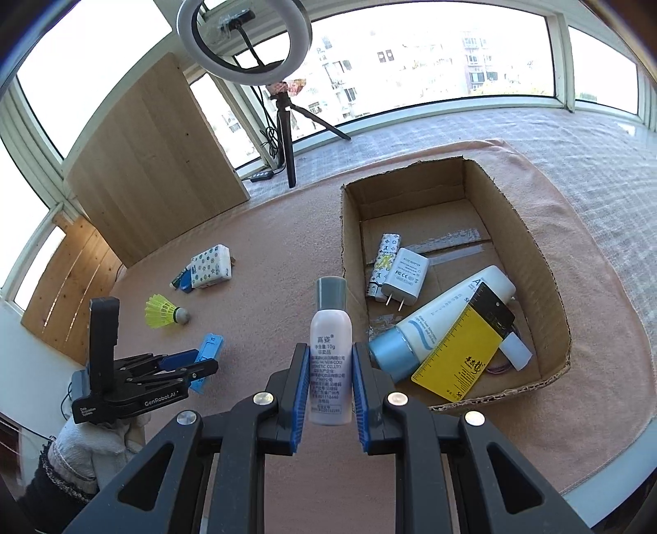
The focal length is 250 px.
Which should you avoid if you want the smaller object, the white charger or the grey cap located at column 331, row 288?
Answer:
the white charger
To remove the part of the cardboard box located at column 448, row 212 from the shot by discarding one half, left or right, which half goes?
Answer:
right
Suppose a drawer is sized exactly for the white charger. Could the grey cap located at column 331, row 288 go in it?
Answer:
yes
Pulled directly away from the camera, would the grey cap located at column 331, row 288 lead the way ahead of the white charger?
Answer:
no
